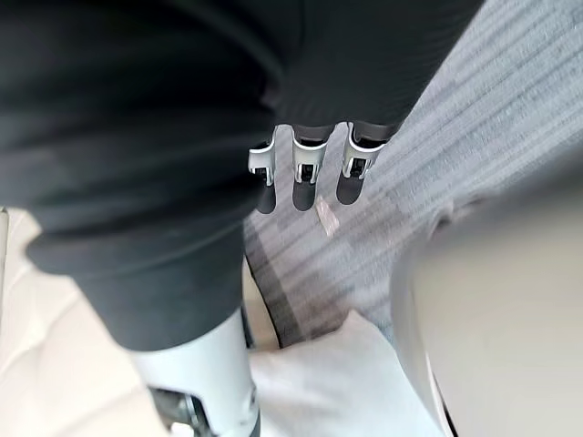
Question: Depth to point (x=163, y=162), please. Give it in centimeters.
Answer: 4.8 cm.

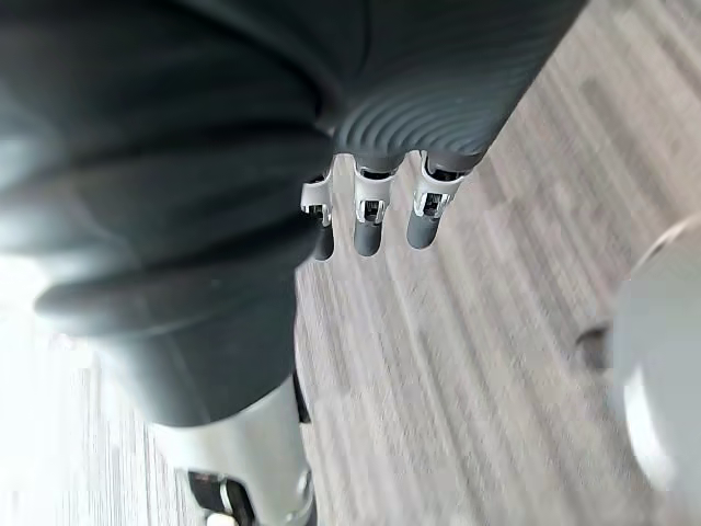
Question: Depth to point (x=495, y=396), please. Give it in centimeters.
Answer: 55.5 cm.

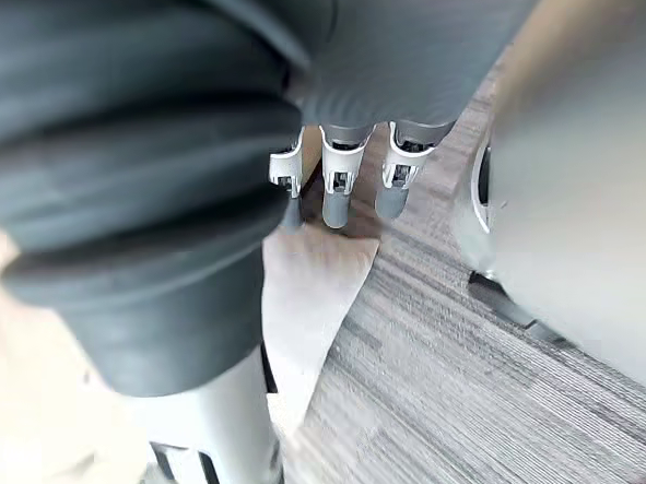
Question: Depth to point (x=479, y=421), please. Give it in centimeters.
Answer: 54.5 cm.

